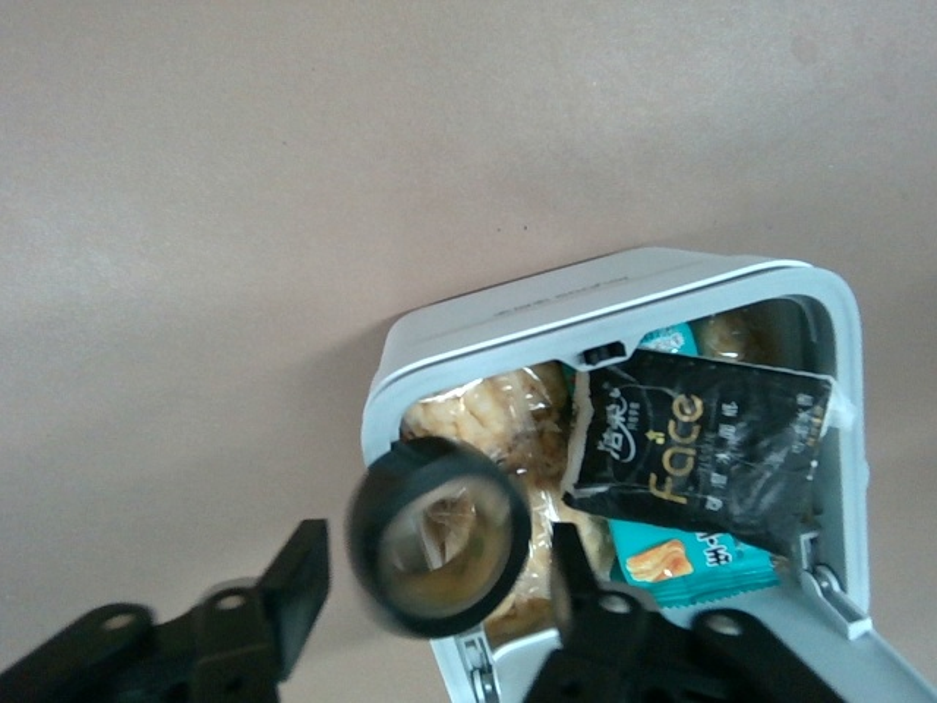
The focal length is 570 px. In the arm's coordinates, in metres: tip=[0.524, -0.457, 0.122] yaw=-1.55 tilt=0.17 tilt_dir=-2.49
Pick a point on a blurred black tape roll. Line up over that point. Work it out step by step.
Blurred black tape roll: at (435, 539)
Spot straight below the gripper: (437, 572)
Gap right in the image ~ -0.001 m
Gap up in the image ~ 0.012 m
Image right, in the arm's axes = (cos(yaw), sin(yaw)) = (cos(-1.55), sin(-1.55)) = (0.021, -1.000)
Image up, in the arm's axes = (-sin(yaw), cos(yaw)) = (1.000, 0.021)
Move = gap right * image right + gap up * image up = -0.001 * (0.021, -1.000) + 0.012 * (1.000, 0.021) = (0.012, 0.001) m
New position = tip + move = (0.524, -0.457) + (0.012, 0.001) = (0.536, -0.456) m
Length of the move = sqrt(0.012**2 + 0.001**2) = 0.012 m
Lined up before the move (within 0.02 m)? 0.012 < 0.02, so yes
